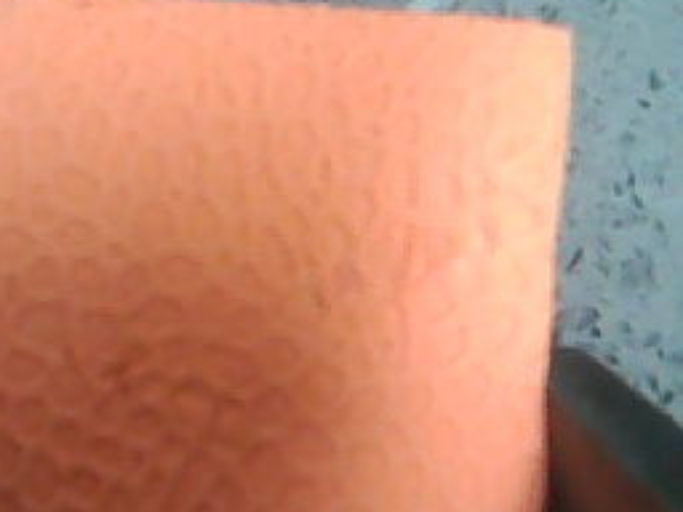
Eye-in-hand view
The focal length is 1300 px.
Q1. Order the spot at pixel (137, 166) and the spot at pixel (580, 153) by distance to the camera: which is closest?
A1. spot at pixel (137, 166)

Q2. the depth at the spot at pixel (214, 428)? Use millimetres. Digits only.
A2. 105

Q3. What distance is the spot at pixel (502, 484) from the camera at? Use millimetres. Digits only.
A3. 107

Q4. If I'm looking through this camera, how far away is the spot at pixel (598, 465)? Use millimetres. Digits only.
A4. 99

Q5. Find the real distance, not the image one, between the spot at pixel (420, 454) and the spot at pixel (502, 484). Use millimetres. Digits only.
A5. 7

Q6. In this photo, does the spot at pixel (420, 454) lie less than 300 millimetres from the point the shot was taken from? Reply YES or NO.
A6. YES

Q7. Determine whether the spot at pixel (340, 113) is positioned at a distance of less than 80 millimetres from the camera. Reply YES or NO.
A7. NO

